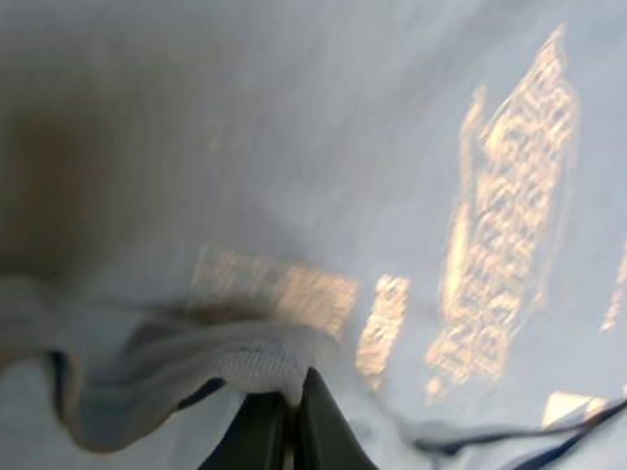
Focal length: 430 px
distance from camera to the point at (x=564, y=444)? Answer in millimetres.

roughly 194 millimetres

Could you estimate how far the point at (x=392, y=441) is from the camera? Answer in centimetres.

roughly 15.3 centimetres

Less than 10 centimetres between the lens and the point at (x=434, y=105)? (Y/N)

N

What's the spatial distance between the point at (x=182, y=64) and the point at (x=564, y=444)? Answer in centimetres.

roughly 21.9 centimetres

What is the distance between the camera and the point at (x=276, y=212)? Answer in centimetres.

roughly 11.8 centimetres

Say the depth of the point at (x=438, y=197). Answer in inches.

roughly 5.6 inches

